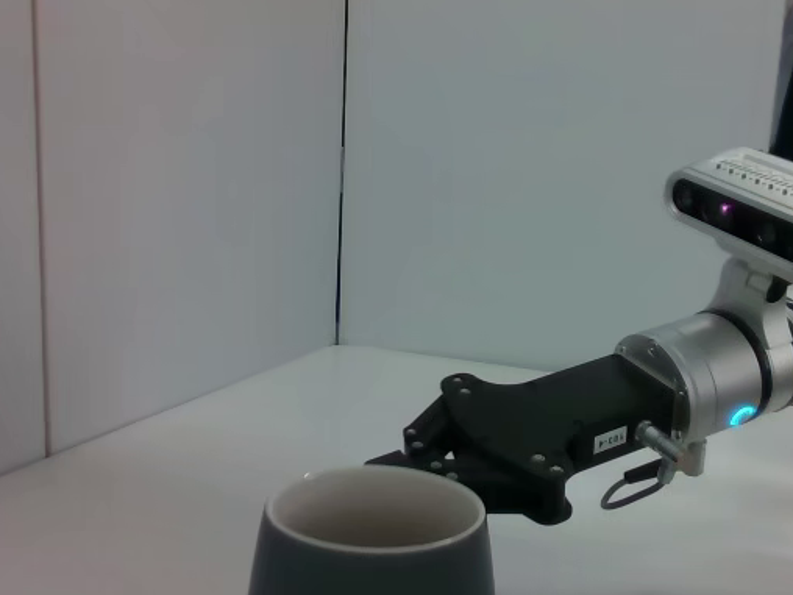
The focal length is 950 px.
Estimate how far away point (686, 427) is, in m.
0.415
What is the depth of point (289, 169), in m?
0.859
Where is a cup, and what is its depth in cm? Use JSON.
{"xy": [369, 587], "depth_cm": 28.8}
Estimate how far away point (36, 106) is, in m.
0.573
